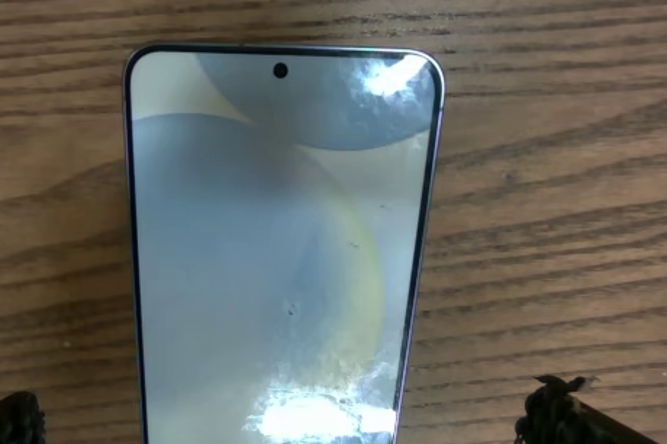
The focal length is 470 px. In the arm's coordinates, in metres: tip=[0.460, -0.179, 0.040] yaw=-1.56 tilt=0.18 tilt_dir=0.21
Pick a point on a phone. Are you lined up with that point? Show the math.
Phone: at (280, 134)
Going straight down, the gripper lands at: (272, 338)
Offset right in the picture ≈ 0.002 m
Offset up in the picture ≈ 0.054 m
Picture right, in the arm's axes = (cos(yaw), sin(yaw)) = (cos(-1.56), sin(-1.56)) = (0.011, -1.000)
Picture up, in the arm's axes = (-sin(yaw), cos(yaw)) = (1.000, 0.011)
Move = offset right × picture right + offset up × picture up = 0.002 × (0.011, -1.000) + 0.054 × (1.000, 0.011) = (0.054, -0.001) m
Goal = tip + move = (0.460, -0.179) + (0.054, -0.001) = (0.514, -0.180) m
Length of the move = √(0.054² + (-0.001)²) = 0.054 m
Lined up (within 0.02 m)? 0.054 ≥ 0.02, so no
